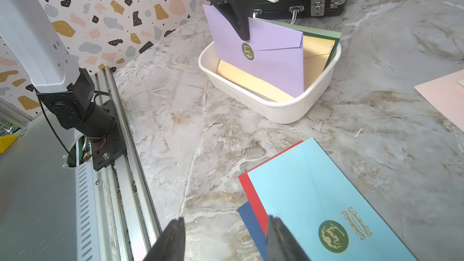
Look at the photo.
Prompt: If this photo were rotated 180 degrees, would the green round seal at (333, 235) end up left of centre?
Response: yes

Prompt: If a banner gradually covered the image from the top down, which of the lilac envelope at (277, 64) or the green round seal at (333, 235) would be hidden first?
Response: the lilac envelope

